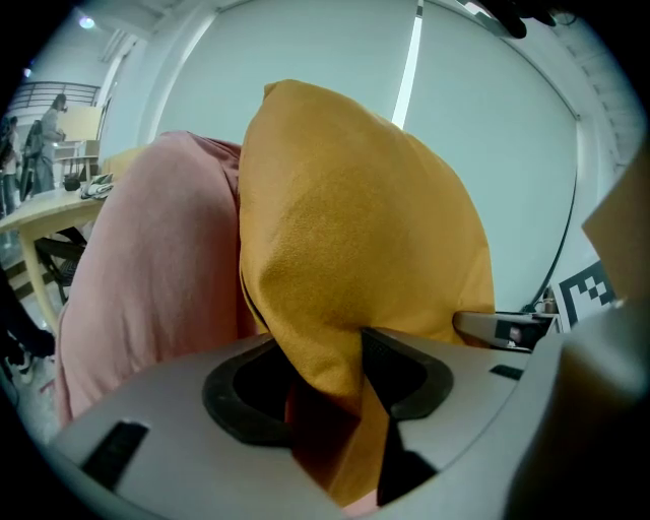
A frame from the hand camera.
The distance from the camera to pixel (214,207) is 13.3 centimetres.
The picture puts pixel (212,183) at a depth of 13.4 centimetres.
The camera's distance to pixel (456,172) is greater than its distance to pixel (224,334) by 39.5 centimetres.
